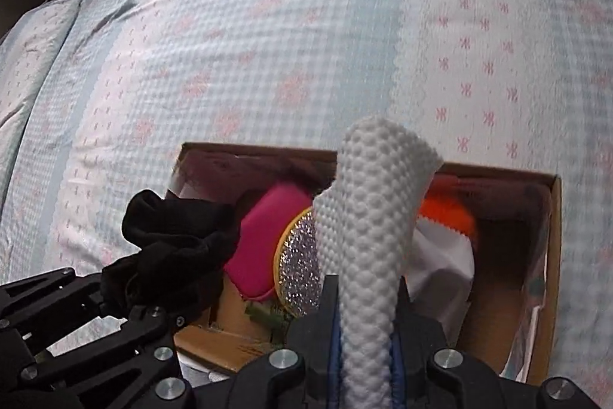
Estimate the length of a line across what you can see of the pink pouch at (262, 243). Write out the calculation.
Actual span: about 9.4 cm
Edges: (241, 294), (289, 182)
Span in pixels = sqrt((289 - 241)^2 + (294 - 182)^2) = 122 px
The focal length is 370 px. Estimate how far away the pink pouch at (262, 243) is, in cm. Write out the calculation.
Distance = focal length * actual span / span in pixels = 370 * 9.4 / 122 = 28.5 cm
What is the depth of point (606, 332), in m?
0.237
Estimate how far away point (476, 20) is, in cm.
34.8
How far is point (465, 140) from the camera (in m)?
0.320
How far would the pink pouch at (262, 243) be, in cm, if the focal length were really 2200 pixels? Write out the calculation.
Distance = focal length * actual span / span in pixels = 2200 * 9.4 / 122 = 169.5 cm
